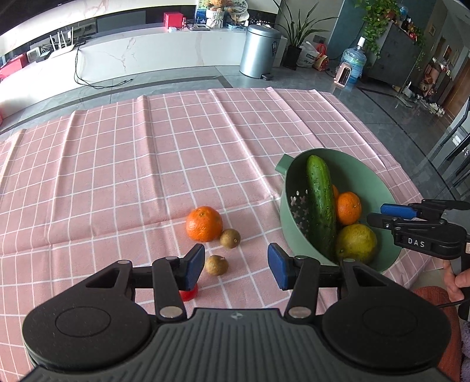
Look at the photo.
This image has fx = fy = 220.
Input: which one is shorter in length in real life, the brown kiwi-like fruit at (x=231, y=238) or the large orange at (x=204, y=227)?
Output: the brown kiwi-like fruit
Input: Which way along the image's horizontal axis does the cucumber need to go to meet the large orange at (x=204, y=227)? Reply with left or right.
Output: left
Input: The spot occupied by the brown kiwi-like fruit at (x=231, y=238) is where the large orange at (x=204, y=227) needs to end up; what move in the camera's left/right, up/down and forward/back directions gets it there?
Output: 3.0 cm to the right, then 1.4 cm down, then 0.8 cm forward
